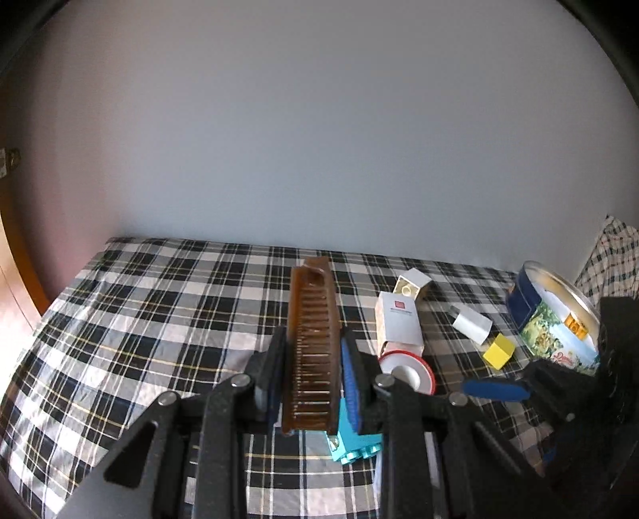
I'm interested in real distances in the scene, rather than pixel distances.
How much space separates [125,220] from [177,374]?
0.303 m

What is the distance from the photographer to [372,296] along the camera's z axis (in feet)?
0.950

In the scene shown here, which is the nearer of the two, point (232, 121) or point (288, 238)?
point (232, 121)

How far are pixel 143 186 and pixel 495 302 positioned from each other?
22.85 inches

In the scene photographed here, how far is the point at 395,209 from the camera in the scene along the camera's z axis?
0.342 metres

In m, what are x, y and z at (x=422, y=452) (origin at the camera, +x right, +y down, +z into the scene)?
(0.031, 0.049, 0.049)

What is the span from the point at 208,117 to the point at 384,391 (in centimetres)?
34.2

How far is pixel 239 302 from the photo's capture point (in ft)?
0.817

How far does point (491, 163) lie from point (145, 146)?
21.27 inches

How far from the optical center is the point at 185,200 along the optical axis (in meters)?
0.312

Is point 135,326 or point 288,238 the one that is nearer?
point 135,326

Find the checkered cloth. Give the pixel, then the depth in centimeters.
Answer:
(159, 319), 20.9 centimeters

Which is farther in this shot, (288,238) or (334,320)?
(288,238)

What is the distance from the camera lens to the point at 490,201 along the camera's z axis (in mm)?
335

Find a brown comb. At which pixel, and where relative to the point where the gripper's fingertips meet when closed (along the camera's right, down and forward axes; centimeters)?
(313, 343), offset (0.1, -0.1, -1.7)

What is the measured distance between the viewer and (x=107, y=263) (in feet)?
0.857

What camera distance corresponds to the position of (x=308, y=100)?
0.251 meters

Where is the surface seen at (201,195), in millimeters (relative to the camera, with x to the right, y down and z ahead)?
(-158, -110, 311)

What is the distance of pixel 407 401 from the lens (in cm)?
7.0

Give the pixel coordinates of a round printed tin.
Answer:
(559, 319)
